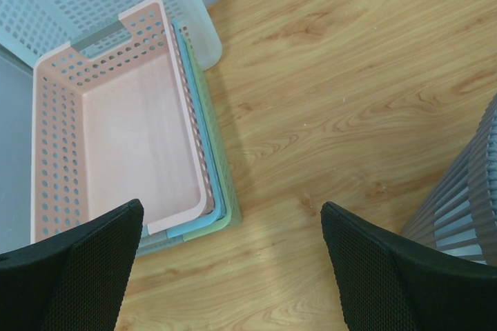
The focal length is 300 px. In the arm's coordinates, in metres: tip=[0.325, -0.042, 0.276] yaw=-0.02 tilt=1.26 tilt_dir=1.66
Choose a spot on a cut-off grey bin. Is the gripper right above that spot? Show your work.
Cut-off grey bin: at (478, 196)
Spot straight below the gripper: (299, 253)
Offset right in the image ≈ 0.094 m
Offset up in the image ≈ -0.009 m (as if seen from straight overhead; perspective puts the point's pixel above the landing spot)
Image right, in the arm's axes = (cos(yaw), sin(yaw)) = (cos(-0.02), sin(-0.02)) = (1.000, -0.020)
Image up, in the arm's axes = (-sin(yaw), cos(yaw)) = (0.020, 1.000)
Move = offset right × image right + offset up × image up = 0.094 × (1.000, -0.020) + (-0.009) × (0.020, 1.000) = (0.094, -0.011) m
New position = tip + move = (0.325, -0.042) + (0.094, -0.011) = (0.419, -0.053) m
Distance to move = √(0.094² + (-0.011)²) = 0.095 m
Lined up (within 0.02 m)? 0.095 ≥ 0.02, so no
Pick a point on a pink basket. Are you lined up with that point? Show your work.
Pink basket: at (118, 149)
Spot straight below the gripper: (299, 253)
Offset right in the image ≈ -0.238 m
Offset up in the image ≈ 0.140 m
Image right, in the arm's axes = (cos(yaw), sin(yaw)) = (cos(-0.02), sin(-0.02)) = (1.000, -0.020)
Image up, in the arm's axes = (-sin(yaw), cos(yaw)) = (0.020, 1.000)
Move = offset right × image right + offset up × image up = -0.238 × (1.000, -0.020) + 0.140 × (0.020, 1.000) = (-0.235, 0.145) m
New position = tip + move = (0.325, -0.042) + (-0.235, 0.145) = (0.090, 0.103) m
Distance to move = √((-0.235)² + 0.145²) = 0.276 m
Lined up (within 0.02 m)? 0.276 ≥ 0.02, so no
